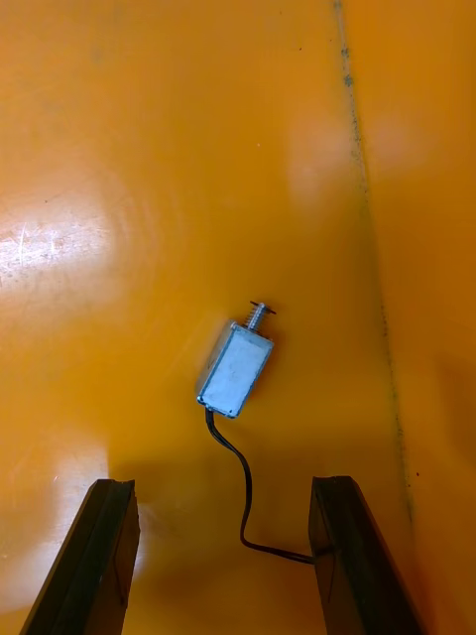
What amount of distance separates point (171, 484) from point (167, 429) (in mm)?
17

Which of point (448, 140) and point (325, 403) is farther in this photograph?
point (325, 403)

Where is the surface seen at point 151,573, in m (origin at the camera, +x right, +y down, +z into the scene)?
(-0.023, 0.078, 0.113)

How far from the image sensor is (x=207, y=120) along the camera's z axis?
0.308 ft

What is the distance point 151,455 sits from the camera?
10.7 cm

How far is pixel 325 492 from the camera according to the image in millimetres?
90

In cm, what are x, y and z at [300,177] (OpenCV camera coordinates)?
(1.8, -3.3, 9.7)

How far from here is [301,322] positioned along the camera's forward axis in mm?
104

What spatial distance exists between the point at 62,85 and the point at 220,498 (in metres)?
0.11

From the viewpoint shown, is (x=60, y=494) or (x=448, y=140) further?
(x=60, y=494)

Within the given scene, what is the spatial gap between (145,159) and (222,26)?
36 mm

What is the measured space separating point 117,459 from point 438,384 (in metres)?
0.08

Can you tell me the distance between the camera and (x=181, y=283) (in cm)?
10.0

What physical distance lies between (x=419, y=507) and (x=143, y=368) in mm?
89

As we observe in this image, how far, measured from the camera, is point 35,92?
0.09m

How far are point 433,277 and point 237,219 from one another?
47 mm

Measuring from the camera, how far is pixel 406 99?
7.8 centimetres

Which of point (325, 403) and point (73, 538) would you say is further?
point (325, 403)

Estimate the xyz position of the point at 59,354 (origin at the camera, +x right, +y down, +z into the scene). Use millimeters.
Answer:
(-44, 12, 101)

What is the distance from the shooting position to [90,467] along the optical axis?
10.6 centimetres

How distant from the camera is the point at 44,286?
9.7 centimetres
